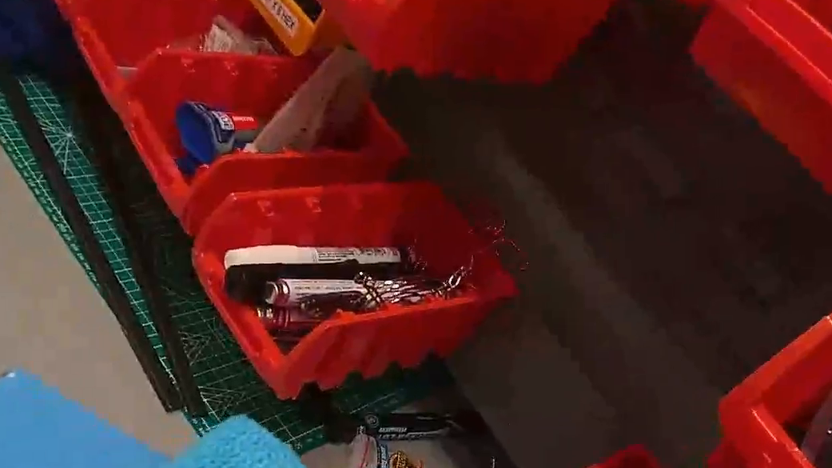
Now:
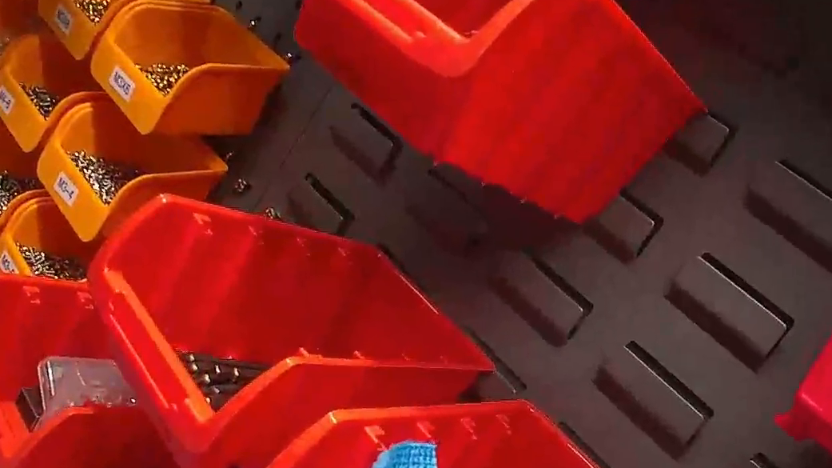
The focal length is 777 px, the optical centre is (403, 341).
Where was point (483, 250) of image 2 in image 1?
out of view
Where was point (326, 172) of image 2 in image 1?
out of view
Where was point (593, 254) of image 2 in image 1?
out of view
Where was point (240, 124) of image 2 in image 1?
out of view
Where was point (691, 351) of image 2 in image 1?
out of view
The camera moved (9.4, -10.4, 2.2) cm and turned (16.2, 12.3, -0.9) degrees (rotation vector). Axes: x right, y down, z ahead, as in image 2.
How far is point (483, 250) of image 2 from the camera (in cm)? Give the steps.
Match in image 1: out of view, so can't triangulate
Depth ~ 39.5 cm
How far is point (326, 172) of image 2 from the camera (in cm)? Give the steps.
Match in image 1: out of view, so can't triangulate
Depth ~ 46.1 cm
